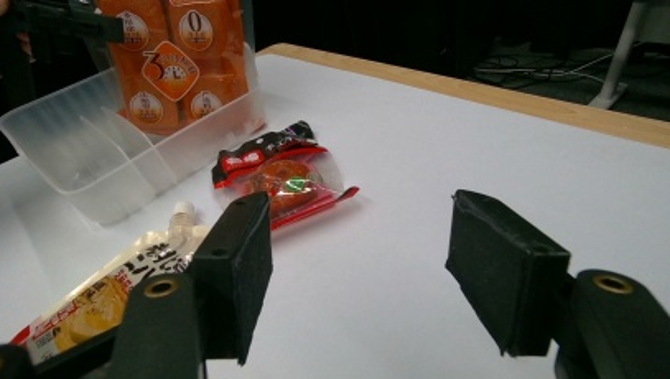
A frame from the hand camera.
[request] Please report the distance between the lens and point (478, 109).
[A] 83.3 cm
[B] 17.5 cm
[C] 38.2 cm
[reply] [C]
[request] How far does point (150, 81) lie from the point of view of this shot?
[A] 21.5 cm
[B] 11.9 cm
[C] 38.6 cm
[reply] [C]
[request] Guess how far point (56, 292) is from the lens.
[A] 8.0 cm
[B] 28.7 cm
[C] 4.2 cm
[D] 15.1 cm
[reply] [B]
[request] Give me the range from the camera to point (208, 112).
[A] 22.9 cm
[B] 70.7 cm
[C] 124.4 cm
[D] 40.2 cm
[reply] [D]
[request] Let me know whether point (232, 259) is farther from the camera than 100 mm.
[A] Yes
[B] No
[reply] [B]
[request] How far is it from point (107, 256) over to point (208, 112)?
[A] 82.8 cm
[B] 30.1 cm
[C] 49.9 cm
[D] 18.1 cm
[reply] [D]
